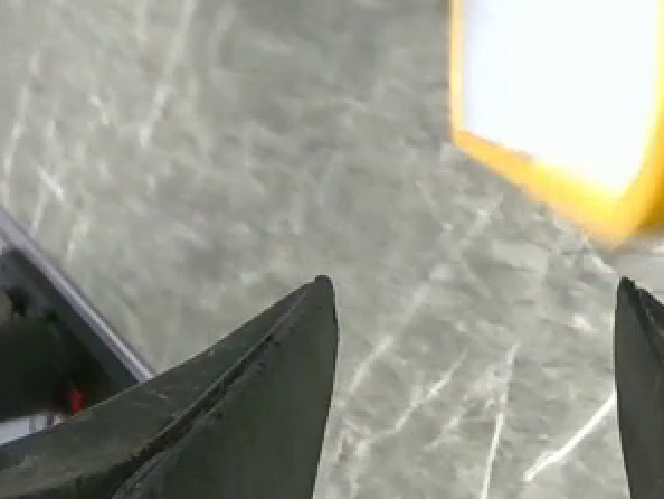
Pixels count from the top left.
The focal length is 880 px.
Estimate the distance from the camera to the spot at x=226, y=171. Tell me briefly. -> Estimated at 439mm.
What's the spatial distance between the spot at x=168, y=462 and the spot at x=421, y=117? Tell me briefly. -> ~258mm
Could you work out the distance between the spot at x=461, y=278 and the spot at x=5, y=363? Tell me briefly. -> Just about 339mm.
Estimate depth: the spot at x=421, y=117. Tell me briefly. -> Looks like 328mm.
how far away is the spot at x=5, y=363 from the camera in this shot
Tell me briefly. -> That's 561mm.
